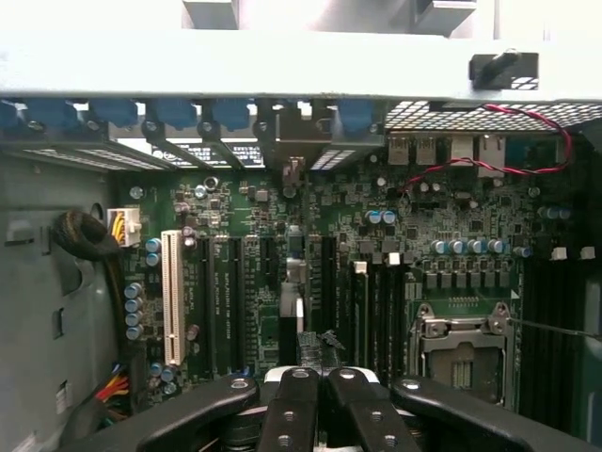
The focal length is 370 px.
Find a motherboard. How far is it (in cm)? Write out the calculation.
Pixel: (410, 272)
Opposite edges: (126, 267), (523, 273)
Span in pixels = √((523 − 126)² + (273 − 267)²) = 397 px
Actual span ≈ 27.3 cm
Distance = focal length × actual span ÷ span in pixels = 370 × 27.3 ÷ 397 = 25.4 cm
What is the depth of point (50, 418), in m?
0.178
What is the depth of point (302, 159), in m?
0.174
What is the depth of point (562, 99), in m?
0.100
